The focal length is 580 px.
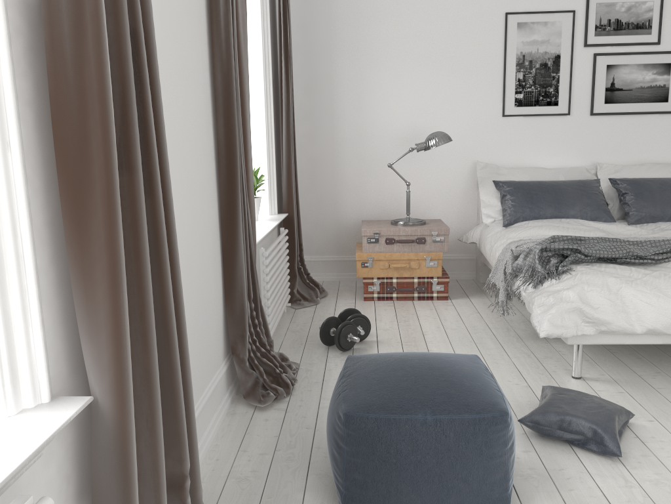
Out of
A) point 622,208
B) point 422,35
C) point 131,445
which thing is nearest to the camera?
point 131,445

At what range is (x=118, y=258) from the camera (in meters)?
1.15

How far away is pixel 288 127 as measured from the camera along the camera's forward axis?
4.23m

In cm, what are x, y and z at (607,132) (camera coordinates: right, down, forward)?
(224, -98, 478)

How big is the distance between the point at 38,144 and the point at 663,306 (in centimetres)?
262

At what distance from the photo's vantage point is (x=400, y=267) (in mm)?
4311

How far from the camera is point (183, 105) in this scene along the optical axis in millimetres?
2095

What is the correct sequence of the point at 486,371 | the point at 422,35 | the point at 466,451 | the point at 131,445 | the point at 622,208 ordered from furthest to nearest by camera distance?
the point at 422,35 → the point at 622,208 → the point at 486,371 → the point at 466,451 → the point at 131,445

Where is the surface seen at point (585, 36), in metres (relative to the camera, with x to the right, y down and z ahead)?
(2.00, -1.72, 4.64)

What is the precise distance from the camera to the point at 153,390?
4.30 feet

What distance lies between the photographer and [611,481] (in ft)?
6.63

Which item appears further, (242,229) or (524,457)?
(242,229)

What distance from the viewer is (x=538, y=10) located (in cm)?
463

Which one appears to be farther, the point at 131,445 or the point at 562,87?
the point at 562,87

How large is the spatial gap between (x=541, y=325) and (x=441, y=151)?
2.51 meters

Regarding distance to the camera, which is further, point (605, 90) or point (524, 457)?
point (605, 90)

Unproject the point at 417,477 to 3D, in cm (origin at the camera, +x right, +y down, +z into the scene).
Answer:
(24, 67, 173)

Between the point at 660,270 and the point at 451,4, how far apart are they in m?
2.77

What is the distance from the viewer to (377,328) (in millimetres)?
3749

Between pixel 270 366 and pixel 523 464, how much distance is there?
1213 millimetres

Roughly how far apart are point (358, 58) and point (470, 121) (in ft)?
3.46

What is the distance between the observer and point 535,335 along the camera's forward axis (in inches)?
140

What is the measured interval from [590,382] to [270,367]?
61.3 inches
